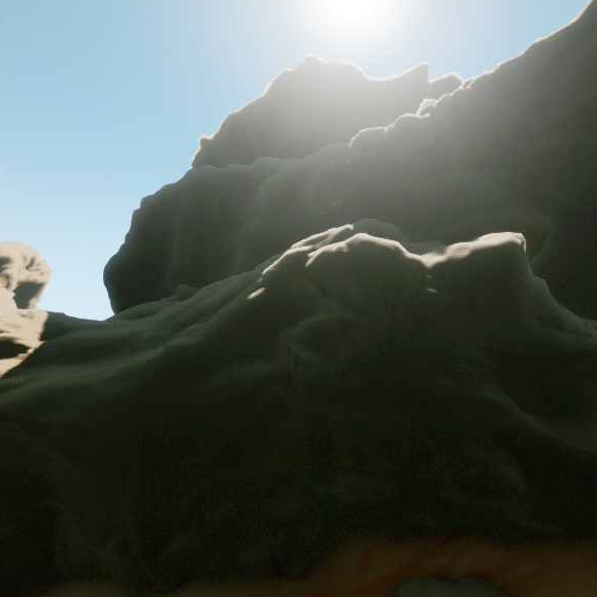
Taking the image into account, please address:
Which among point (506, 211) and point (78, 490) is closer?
point (78, 490)

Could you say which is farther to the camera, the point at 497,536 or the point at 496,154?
the point at 496,154

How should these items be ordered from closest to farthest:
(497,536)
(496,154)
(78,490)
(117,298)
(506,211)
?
(497,536) < (78,490) < (506,211) < (496,154) < (117,298)

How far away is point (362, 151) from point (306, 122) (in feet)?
92.5

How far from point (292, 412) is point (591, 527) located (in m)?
7.36

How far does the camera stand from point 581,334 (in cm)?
819

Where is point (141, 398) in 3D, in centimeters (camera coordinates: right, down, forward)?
(-411, 261, 882)

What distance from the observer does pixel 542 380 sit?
26.0 feet

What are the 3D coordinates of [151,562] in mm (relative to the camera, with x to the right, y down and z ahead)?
(-3810, 6813, 8827)

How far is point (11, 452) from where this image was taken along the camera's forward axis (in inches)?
406

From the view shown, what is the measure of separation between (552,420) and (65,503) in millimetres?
14524

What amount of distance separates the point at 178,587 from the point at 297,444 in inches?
186

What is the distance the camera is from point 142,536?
8551 mm

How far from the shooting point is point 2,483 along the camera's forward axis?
1057 cm

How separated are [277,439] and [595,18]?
76.3 feet

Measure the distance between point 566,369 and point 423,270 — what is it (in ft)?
13.2

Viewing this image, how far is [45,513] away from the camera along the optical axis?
1161cm

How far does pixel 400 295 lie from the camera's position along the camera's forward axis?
28.2ft

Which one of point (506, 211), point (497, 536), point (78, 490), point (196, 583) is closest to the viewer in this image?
point (497, 536)

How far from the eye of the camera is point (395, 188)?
647 inches

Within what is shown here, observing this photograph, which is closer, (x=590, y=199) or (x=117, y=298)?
(x=590, y=199)

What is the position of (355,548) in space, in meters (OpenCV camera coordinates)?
(1.54, 6.70, 9.09)

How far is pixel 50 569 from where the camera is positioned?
1145cm
